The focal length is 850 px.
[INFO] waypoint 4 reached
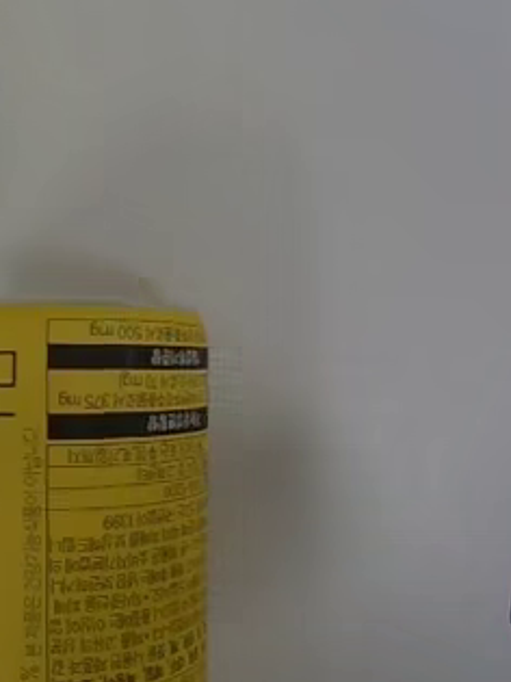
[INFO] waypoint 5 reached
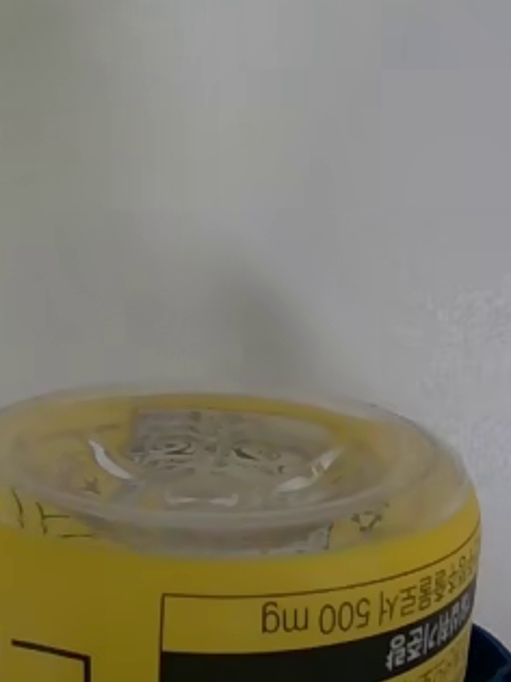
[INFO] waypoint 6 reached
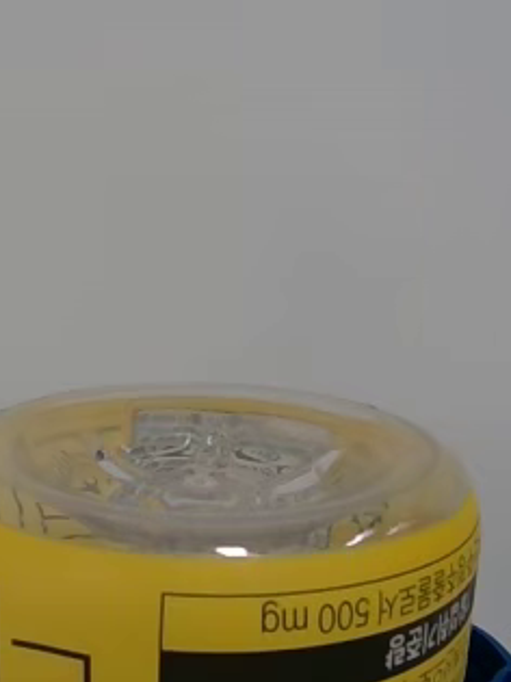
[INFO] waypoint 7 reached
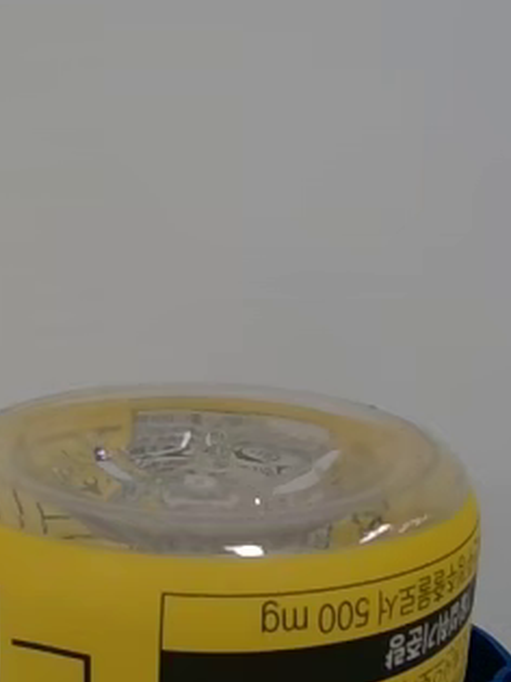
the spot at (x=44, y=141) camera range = 24.7 centimetres.
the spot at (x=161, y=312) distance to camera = 25.8 centimetres.
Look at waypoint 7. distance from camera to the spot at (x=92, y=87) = 25.0 centimetres.
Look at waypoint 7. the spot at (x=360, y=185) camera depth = 26.8 centimetres.
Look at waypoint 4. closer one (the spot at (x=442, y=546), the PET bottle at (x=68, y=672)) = The PET bottle at (x=68, y=672).
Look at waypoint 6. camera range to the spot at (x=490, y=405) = 33.8 centimetres.
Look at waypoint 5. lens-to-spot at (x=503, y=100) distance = 17.6 centimetres.
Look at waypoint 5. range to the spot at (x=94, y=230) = 18.5 centimetres.
